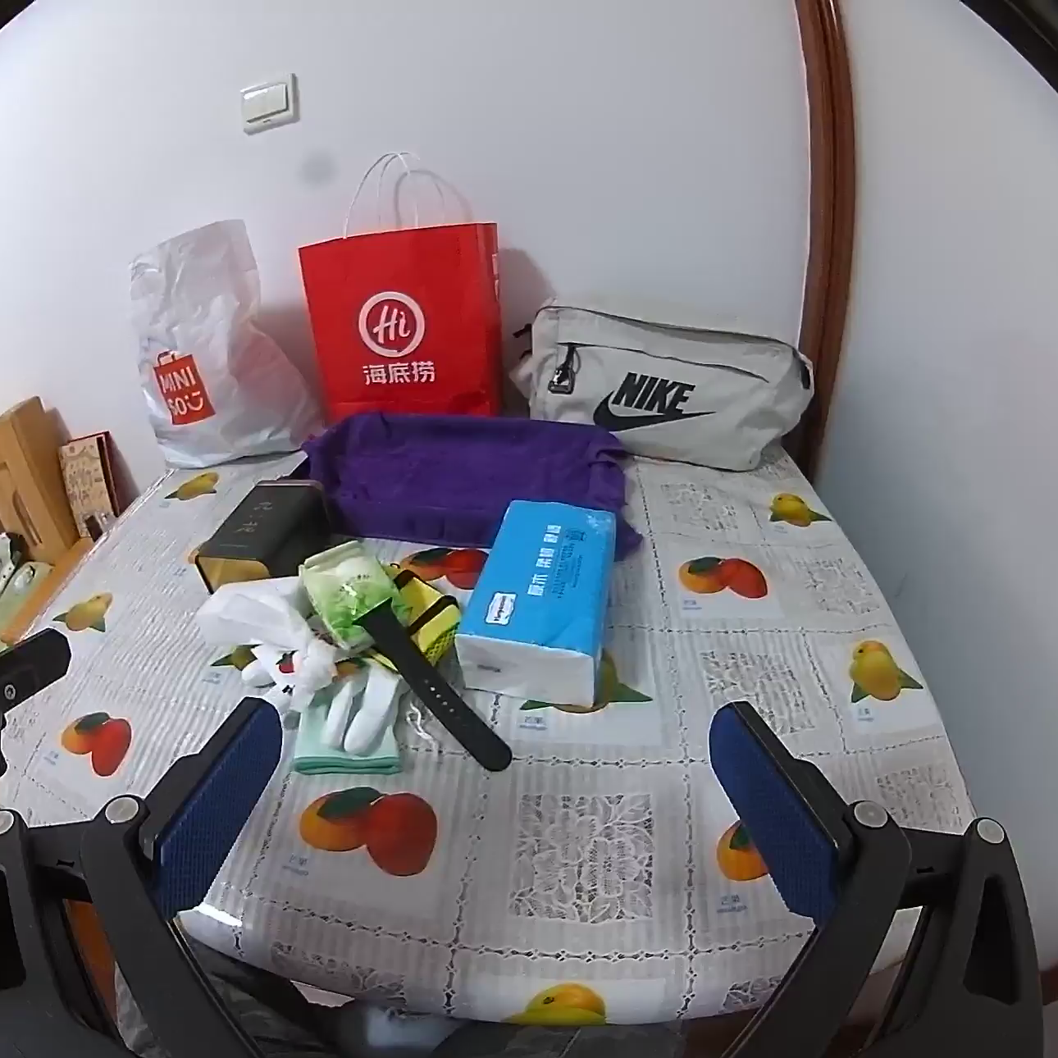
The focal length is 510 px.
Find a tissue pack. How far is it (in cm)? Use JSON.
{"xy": [528, 638], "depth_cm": 30.1}
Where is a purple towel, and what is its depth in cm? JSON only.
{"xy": [433, 479], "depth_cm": 55.8}
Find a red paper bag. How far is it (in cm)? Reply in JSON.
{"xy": [401, 305], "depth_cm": 54.4}
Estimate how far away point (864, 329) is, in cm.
52.0
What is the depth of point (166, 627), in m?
0.392
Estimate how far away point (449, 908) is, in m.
0.220
